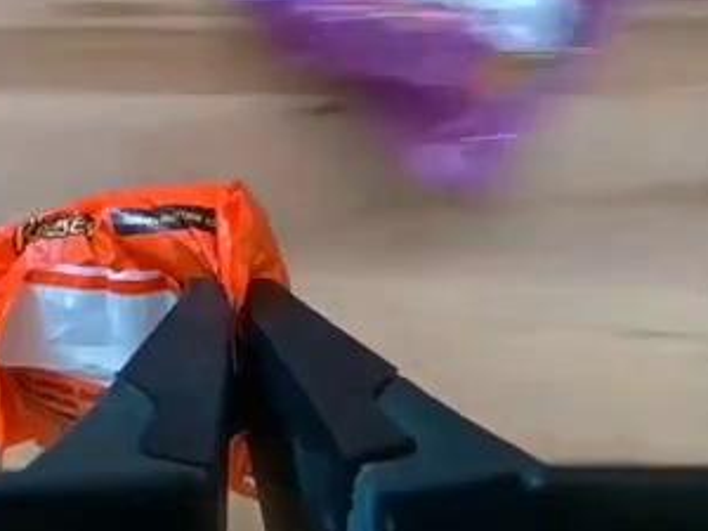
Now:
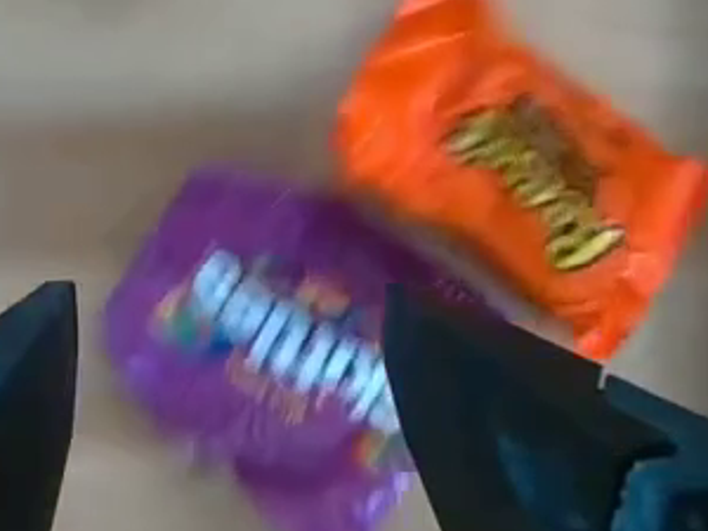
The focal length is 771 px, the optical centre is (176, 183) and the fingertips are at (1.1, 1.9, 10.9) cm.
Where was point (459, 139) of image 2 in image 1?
out of view
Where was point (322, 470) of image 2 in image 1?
[456, 95]
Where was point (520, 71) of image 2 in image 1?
out of view
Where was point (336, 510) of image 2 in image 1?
[469, 139]
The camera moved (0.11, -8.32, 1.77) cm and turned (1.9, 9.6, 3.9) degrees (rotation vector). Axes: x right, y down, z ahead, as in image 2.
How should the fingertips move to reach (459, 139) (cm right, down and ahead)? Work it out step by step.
Match in image 1: out of view, so can't triangulate
Depth ≈ 16.7 cm
Right of the camera = (x − centre x) × depth ÷ focal length = (459 − 176) × 16.7 ÷ 771 = 6.1 cm
Down from the camera = (y − centre y) × depth ÷ focal length = (139 − 183) × 16.7 ÷ 771 = -1.0 cm
Offset = (right, down, depth) − fingertips = (6.1, -1.0, 16.7) − (1.1, 1.9, 10.9) = (5.0, -2.9, 5.8) cm
Between the fingers? no
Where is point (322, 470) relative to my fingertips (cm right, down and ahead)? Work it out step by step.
Match in image 1: (456, 95)
Lens distortion: small
With the camera's turn undone = (456, 95) rotated by (-1.9, -9.6, -3.9) degrees = (311, 110)
Parallax in y = 110 − 470 = -360 px
Pixels from centre = 110 − 183 = -73 px
Depth = (focal length × move down − pixels from centre × move ahead) ÷ parallax = (771 × (-8.32) − (-73) × 1.77) ÷ (-360) = (-6414.72 − (-129.21)) ÷ (-360) = -6285.51 ÷ (-360) = 17.5 cm
Right of the camera = (x − centre x) × depth ÷ focal length = (322 − 176) × 17.5 ÷ 771 = 3.3 cm
Down from the camera = (y − centre y) × depth ÷ focal length = (470 − 183) × 17.5 ÷ 771 = 6.5 cm
Offset = (right, down, depth) − fingertips = (3.3, 6.5, 17.5) − (1.1, 1.9, 10.9) = (2.2, 4.6, 6.6) cm
Between the fingers? no
